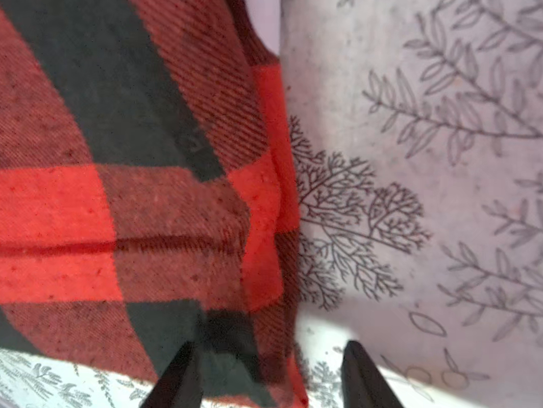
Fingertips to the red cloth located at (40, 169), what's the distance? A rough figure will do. About 8 cm.
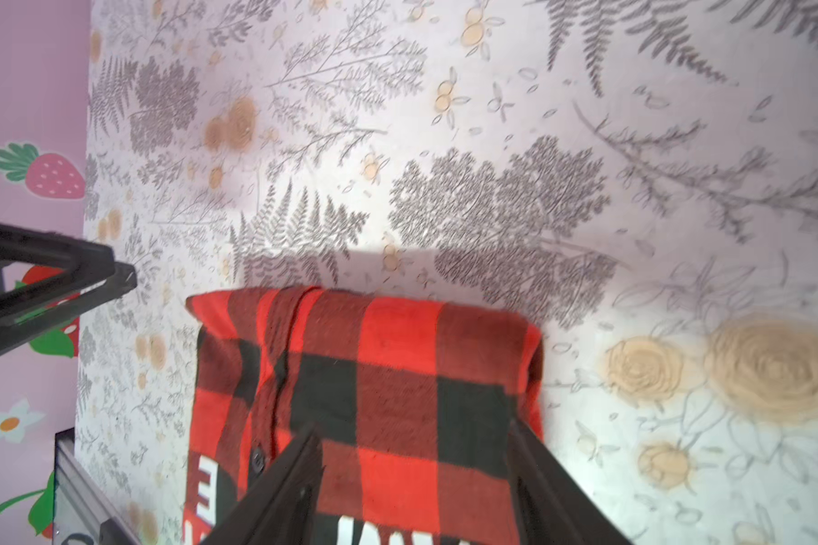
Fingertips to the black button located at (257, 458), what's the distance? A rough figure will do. About 14 cm.
